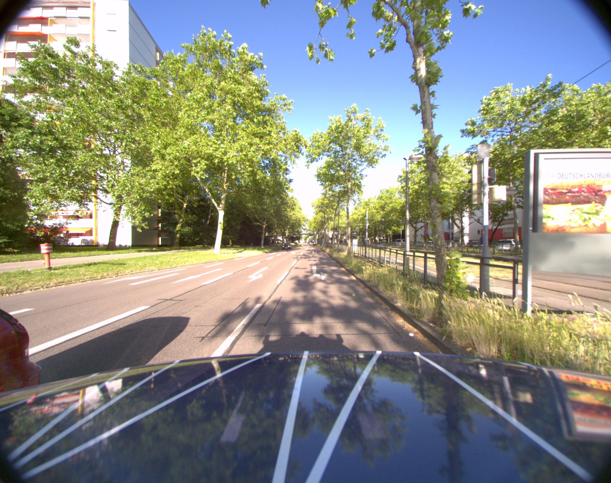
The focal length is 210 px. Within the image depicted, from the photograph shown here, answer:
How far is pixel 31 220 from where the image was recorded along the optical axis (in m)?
14.4

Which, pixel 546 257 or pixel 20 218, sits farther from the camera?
pixel 20 218

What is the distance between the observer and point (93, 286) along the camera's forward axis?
901 centimetres

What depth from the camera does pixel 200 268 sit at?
48.9ft

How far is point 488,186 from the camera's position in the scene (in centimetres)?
544

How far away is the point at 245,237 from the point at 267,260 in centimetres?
3733

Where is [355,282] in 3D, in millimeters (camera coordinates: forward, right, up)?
(8397, 1907, -1506)

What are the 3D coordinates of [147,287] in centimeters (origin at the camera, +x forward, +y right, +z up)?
(874, -650, -177)

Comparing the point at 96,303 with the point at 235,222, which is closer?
the point at 96,303

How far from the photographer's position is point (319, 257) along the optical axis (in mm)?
22007

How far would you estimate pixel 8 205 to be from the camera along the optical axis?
533 inches

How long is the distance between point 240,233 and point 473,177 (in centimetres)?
5175

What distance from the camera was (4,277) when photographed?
8612 mm

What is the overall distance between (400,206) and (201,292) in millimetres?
40918

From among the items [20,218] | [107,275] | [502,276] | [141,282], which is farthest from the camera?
[20,218]

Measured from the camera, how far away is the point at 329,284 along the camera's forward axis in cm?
833

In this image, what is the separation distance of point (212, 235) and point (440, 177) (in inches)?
1571

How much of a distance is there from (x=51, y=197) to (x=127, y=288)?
36.7 feet

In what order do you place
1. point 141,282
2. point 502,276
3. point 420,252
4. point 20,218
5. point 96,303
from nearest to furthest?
point 502,276, point 96,303, point 141,282, point 20,218, point 420,252

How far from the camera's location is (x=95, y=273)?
10.7m

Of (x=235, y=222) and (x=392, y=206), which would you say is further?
(x=235, y=222)

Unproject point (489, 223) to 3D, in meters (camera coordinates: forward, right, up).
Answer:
(5.43, 4.63, 0.51)

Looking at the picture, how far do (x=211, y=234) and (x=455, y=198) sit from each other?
39363 millimetres
